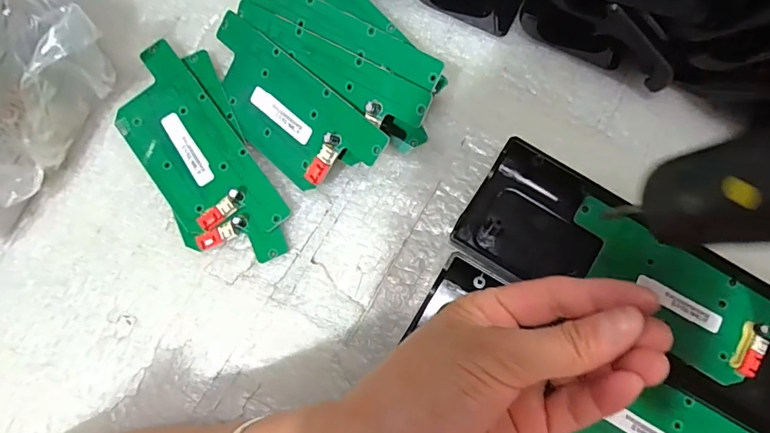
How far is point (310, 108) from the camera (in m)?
0.265
